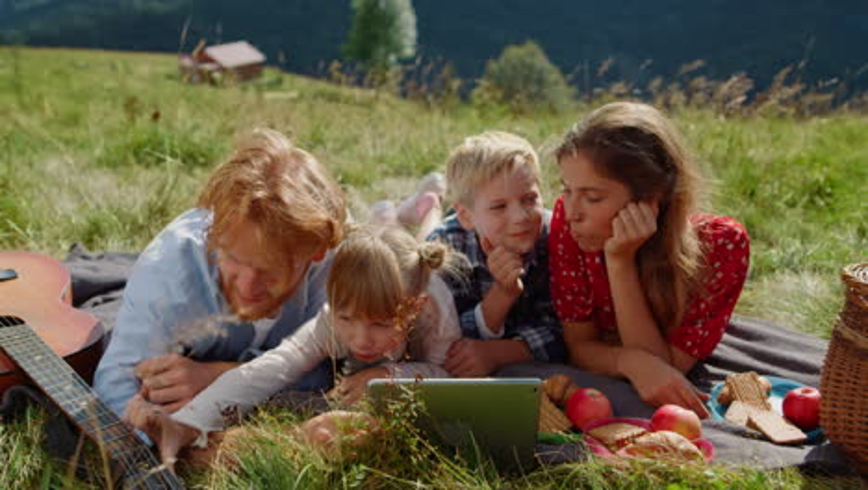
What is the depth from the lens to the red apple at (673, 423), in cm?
242.6
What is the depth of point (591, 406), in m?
2.623
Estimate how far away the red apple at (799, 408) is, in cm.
263.1
